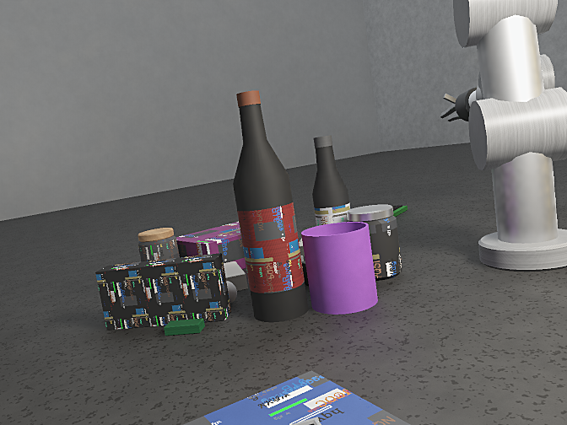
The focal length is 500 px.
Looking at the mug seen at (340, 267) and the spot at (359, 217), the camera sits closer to the mug seen at (340, 267).
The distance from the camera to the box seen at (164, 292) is 69.1 cm.
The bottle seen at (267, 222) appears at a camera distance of 63.3 cm.
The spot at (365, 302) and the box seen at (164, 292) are 27.7 cm apart.
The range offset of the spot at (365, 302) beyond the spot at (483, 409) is 25.7 cm.
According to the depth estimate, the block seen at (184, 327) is 65.0 cm from the camera.
